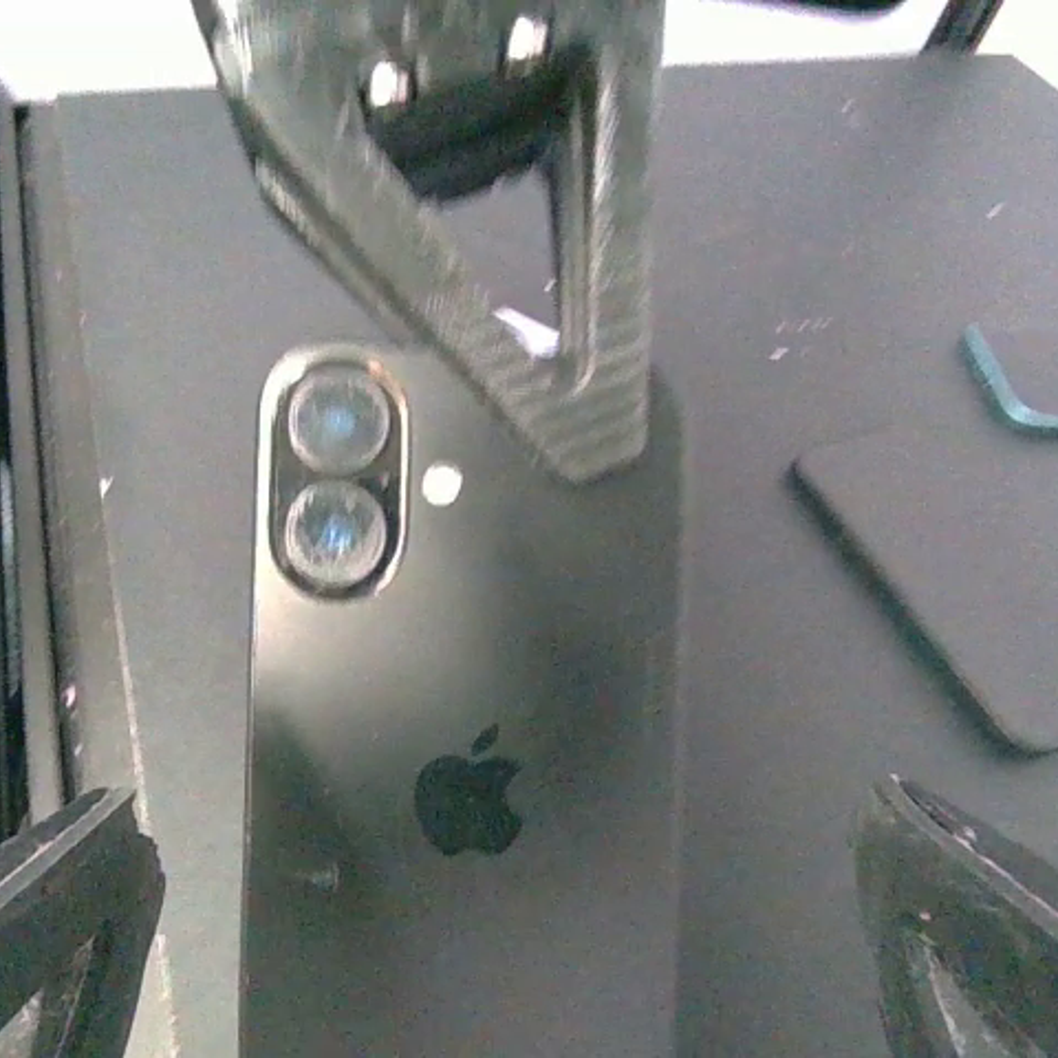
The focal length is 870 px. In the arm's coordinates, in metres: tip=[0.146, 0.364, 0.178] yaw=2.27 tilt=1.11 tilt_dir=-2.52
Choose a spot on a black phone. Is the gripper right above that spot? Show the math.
Black phone: at (461, 816)
Spot straight below the gripper: (456, 935)
Gap right in the picture ~ 0.000 m
Gap up in the picture ~ 0.016 m
Picture right, in the arm's axes = (cos(yaw), sin(yaw)) = (cos(2.27), sin(2.27)) = (-0.644, 0.765)
Picture up, in the arm's axes = (-sin(yaw), cos(yaw)) = (-0.765, -0.644)
Move = gap right * picture right + gap up * picture up = 0.000 * (-0.644, 0.765) + 0.016 * (-0.765, -0.644) = (-0.012, -0.010) m
Goal = tip + move = (0.146, 0.364) + (-0.012, -0.010) = (0.134, 0.354) m
Distance to move = sqrt((-0.012)**2 + (-0.010)**2) = 0.016 m
Lined up (within 0.02 m)? 0.016 < 0.02, so yes
